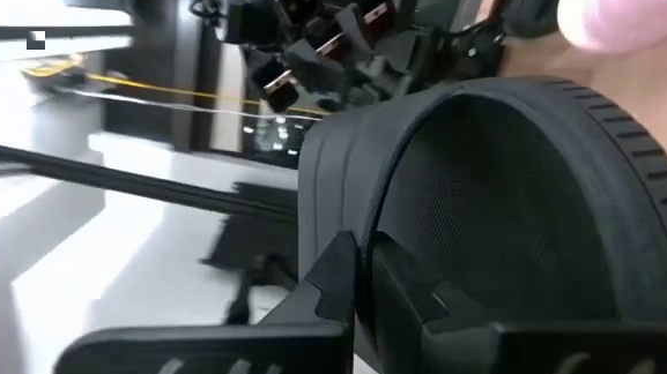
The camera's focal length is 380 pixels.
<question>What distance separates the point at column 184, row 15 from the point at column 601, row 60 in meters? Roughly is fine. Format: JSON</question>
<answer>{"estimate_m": 3.7}</answer>
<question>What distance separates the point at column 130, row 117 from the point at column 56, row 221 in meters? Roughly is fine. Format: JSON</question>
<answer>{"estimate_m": 1.3}</answer>
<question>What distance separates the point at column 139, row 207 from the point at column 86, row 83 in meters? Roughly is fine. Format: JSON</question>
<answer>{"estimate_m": 1.2}</answer>
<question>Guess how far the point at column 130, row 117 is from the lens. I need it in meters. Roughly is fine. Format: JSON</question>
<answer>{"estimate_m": 3.8}</answer>
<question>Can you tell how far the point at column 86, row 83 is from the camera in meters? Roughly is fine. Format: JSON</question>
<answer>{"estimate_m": 3.3}</answer>
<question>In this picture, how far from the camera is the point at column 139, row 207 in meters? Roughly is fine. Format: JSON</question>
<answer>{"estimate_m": 3.6}</answer>
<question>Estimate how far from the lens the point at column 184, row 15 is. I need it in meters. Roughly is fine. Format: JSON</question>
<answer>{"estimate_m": 3.4}</answer>
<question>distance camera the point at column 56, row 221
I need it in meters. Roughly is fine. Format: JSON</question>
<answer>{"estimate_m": 3.1}</answer>
